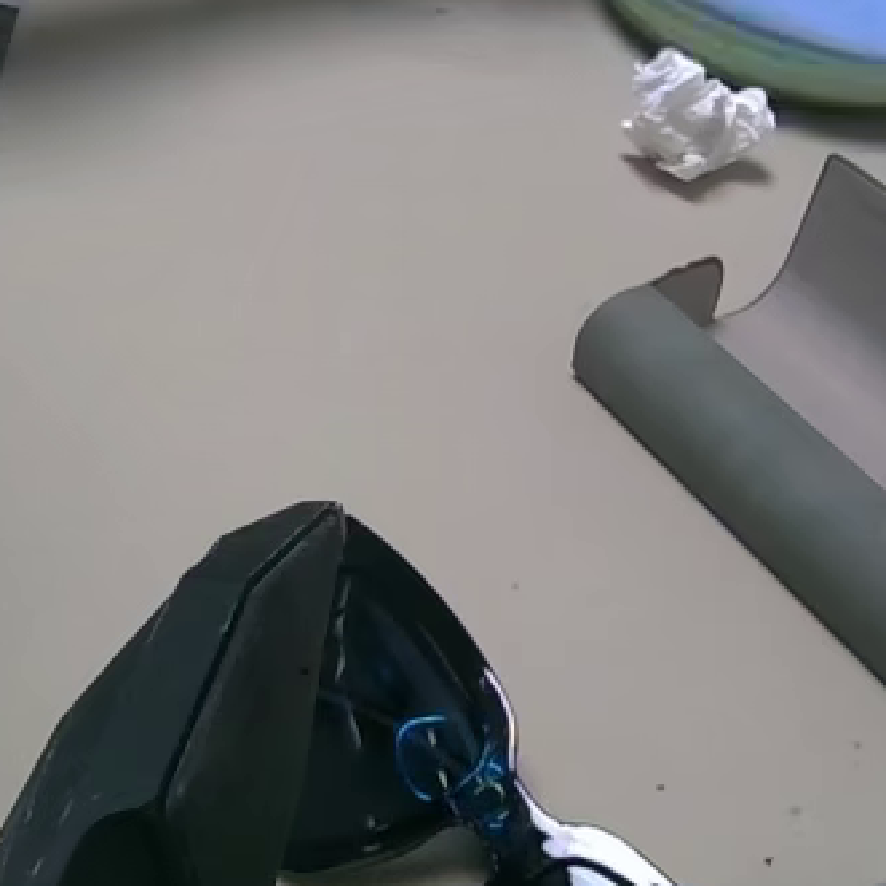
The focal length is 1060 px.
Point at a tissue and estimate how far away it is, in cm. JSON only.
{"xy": [691, 127], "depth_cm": 36.4}
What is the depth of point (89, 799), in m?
0.076
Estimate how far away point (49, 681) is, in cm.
19.3
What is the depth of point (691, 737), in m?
0.215
